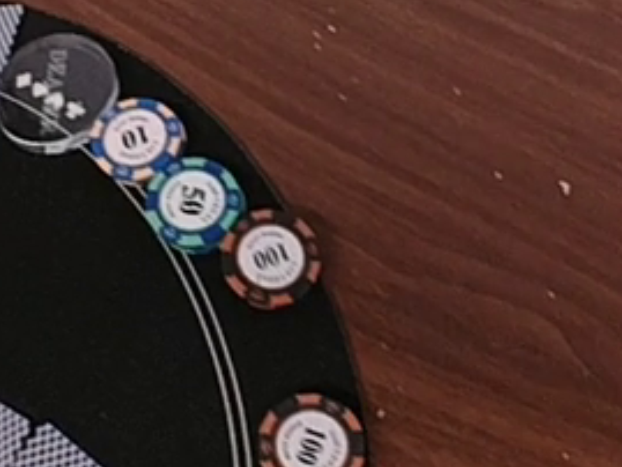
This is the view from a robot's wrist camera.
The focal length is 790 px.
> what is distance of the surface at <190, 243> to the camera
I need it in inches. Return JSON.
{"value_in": 12.5}
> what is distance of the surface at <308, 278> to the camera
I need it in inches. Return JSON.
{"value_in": 12.3}
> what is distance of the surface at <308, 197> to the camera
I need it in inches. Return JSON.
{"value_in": 13.4}
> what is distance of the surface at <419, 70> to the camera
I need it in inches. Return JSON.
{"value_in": 14.6}
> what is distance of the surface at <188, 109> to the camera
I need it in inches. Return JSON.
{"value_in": 13.9}
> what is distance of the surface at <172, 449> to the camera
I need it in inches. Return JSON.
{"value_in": 11.5}
